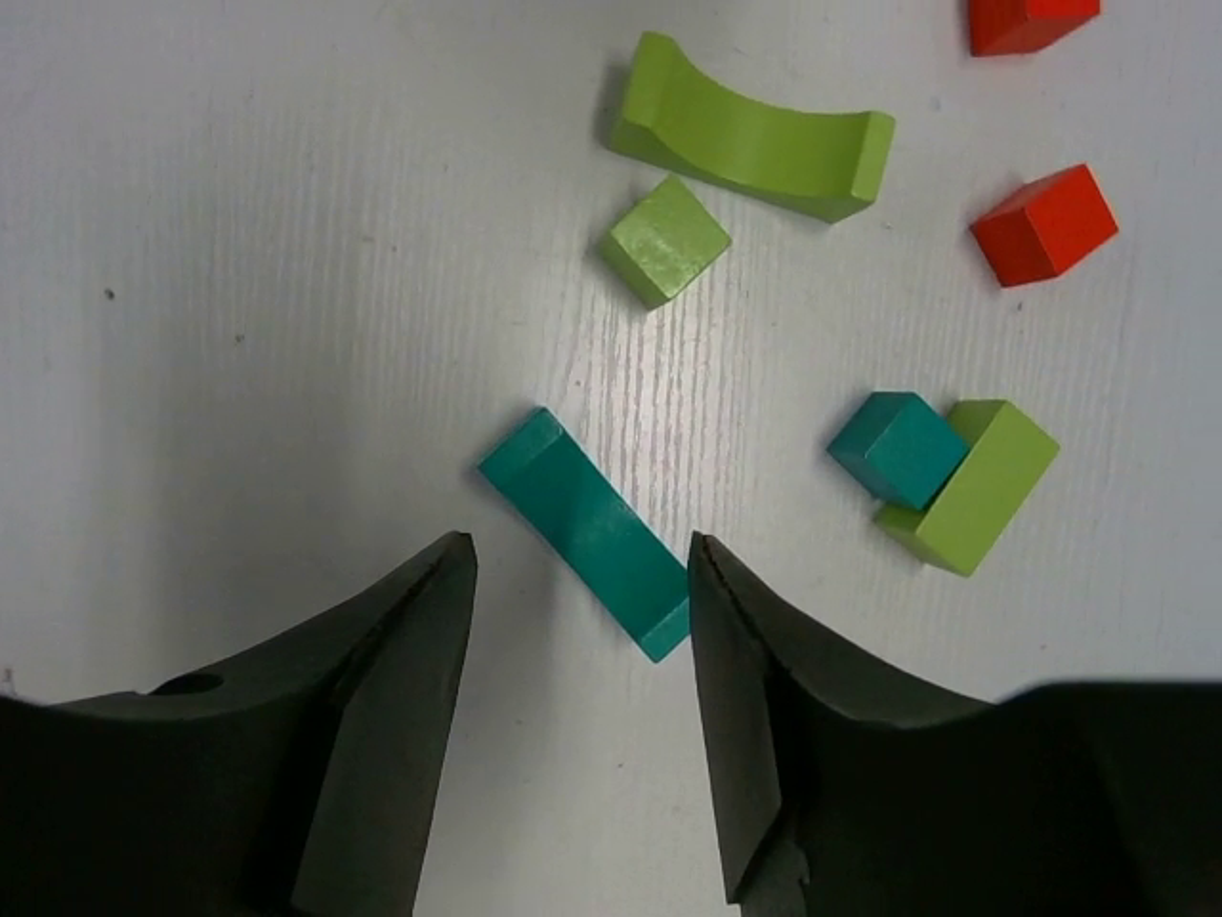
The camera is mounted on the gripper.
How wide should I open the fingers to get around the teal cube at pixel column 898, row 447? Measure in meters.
0.03 meters

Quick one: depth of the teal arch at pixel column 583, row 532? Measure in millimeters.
217 millimeters

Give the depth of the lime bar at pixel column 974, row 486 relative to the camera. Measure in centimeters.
22 centimeters

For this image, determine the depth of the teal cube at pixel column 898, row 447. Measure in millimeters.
217 millimeters

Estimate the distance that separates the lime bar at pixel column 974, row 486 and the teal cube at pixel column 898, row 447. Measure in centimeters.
3 centimeters

